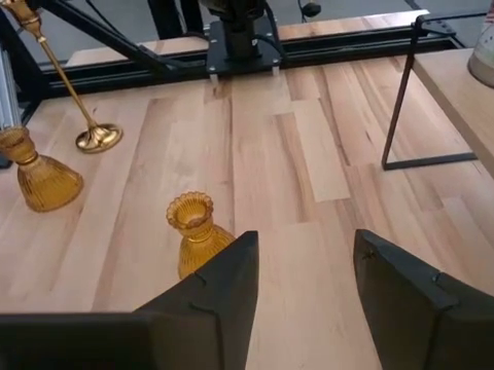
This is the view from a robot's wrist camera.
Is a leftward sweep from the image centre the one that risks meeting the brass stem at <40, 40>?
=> Yes.
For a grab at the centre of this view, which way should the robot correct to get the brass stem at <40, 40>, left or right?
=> Left.
